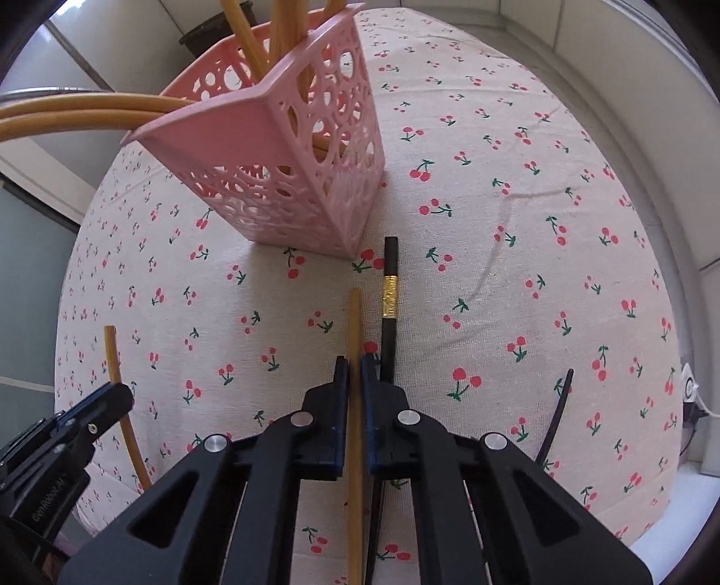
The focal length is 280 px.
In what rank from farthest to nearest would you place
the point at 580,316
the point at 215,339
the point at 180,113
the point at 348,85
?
the point at 215,339
the point at 580,316
the point at 348,85
the point at 180,113

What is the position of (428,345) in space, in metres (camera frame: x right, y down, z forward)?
(0.034, 0.022, 0.123)

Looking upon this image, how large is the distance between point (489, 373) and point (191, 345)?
16.7 centimetres

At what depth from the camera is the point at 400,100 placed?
17.0cm

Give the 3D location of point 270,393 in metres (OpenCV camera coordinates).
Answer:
(-0.043, 0.049, 0.131)

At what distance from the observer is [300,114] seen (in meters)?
0.062

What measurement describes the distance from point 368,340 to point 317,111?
0.098 metres

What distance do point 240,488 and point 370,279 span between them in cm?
10.7

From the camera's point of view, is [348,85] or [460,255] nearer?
[348,85]

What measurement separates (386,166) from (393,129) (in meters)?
0.036

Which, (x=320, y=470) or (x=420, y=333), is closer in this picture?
(x=320, y=470)

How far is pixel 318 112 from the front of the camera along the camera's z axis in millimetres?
70

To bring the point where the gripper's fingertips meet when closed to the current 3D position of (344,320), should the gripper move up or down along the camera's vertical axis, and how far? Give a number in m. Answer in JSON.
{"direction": "up", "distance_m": 0.025}

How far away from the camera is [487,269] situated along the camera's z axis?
0.126 m

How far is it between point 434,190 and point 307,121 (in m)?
0.097

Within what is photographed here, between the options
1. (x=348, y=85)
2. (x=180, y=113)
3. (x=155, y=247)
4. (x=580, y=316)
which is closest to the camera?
(x=180, y=113)

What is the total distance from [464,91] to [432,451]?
23.8cm

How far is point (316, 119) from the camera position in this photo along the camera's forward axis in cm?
7.0

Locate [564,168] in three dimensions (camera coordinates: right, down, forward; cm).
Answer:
(14.0, -8.7, 13.1)

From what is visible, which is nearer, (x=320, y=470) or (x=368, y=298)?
(x=320, y=470)

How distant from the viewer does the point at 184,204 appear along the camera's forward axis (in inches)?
7.28

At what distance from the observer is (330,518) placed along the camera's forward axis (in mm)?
107

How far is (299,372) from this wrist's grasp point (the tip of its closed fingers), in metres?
0.028

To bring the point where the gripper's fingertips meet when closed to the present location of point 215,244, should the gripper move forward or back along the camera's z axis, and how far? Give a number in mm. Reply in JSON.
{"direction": "forward", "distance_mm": 36}

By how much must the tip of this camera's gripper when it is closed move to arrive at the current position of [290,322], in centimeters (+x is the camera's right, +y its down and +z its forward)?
(-3.5, -2.4, 1.0)

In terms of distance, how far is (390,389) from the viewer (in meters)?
0.096

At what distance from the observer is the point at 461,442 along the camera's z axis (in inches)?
2.79
